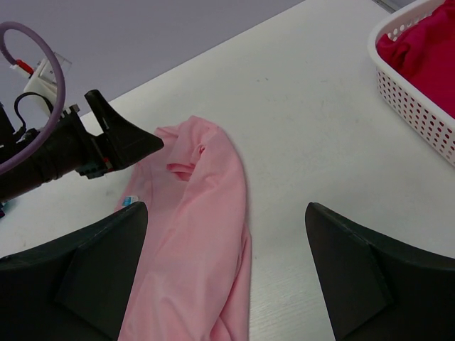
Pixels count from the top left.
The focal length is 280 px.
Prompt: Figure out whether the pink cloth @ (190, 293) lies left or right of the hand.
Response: I'm going with left.

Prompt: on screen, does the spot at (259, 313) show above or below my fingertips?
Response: In the 2D image, the spot at (259, 313) is below the fingertips.

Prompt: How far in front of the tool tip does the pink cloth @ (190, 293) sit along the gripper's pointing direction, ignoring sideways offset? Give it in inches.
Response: Looks like 1.3 in.

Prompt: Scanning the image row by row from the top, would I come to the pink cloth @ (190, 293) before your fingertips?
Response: No.

